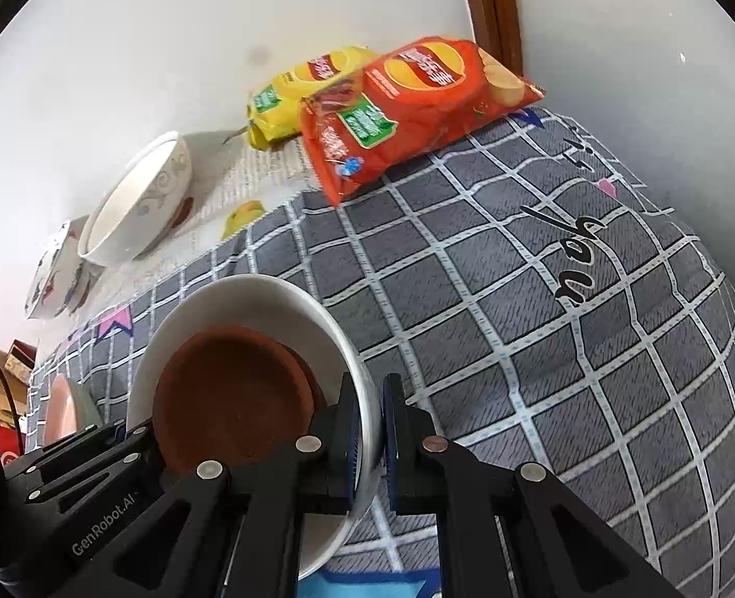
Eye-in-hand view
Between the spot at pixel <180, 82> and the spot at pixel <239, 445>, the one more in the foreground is the spot at pixel <239, 445>.
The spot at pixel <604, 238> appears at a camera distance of 14.5 cm.
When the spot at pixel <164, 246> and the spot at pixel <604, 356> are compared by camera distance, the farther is the spot at pixel <164, 246>.
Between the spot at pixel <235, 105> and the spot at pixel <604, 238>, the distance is 45.3 cm.
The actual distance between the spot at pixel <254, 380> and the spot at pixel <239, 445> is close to 2.9 cm.
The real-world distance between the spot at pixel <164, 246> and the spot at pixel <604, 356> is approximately 39.7 cm.
